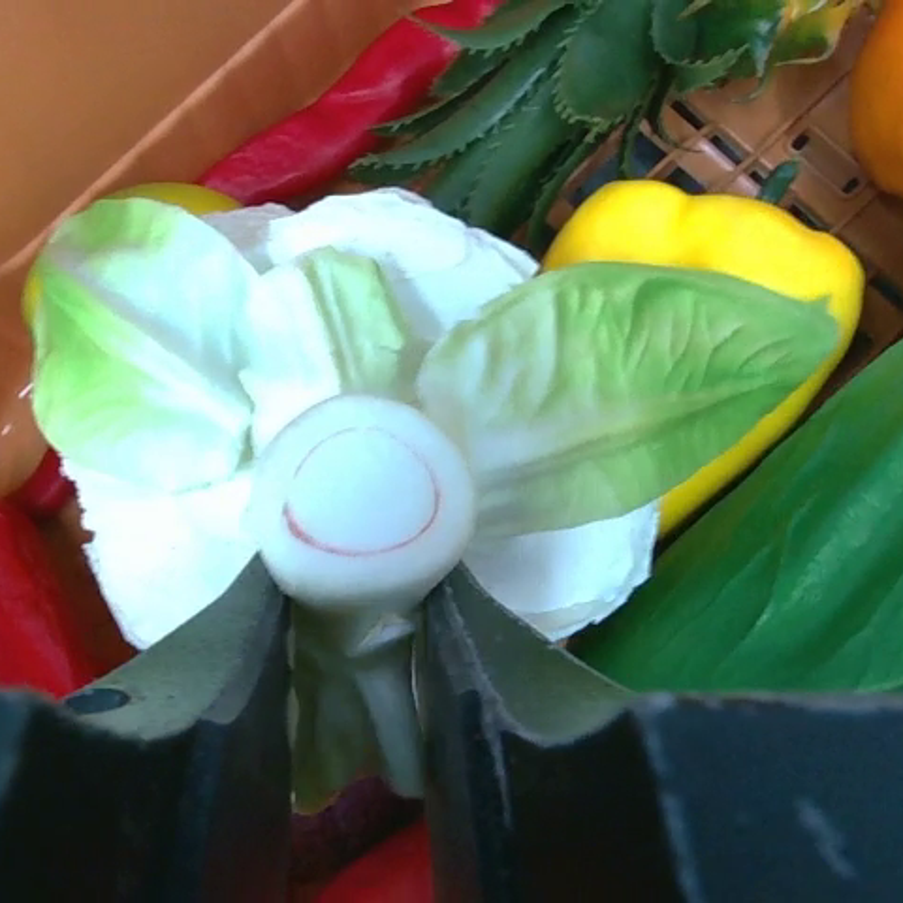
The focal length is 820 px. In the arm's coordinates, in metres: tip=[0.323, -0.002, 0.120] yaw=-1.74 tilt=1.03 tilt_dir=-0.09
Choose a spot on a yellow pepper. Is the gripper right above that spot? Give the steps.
Yellow pepper: pixel (638, 224)
Going straight down, the gripper lands at: (357, 545)
Gap right in the image ≈ 0.058 m
Gap up in the image ≈ 0.070 m
Image right, in the arm's axes = (cos(yaw), sin(yaw)) = (cos(-1.74), sin(-1.74)) = (-0.168, -0.986)
Image up, in the arm's axes = (-sin(yaw), cos(yaw)) = (0.986, -0.168)
Move = gap right × image right + gap up × image up = 0.058 × (-0.168, -0.986) + 0.070 × (0.986, -0.168) = (0.059, -0.069) m
Goal = tip + move = (0.323, -0.002) + (0.059, -0.069) = (0.382, -0.071) m
Length of the move = √(0.059² + (-0.069)²) = 0.091 m
Lined up (within 0.02 m)? 0.091 ≥ 0.02, so no
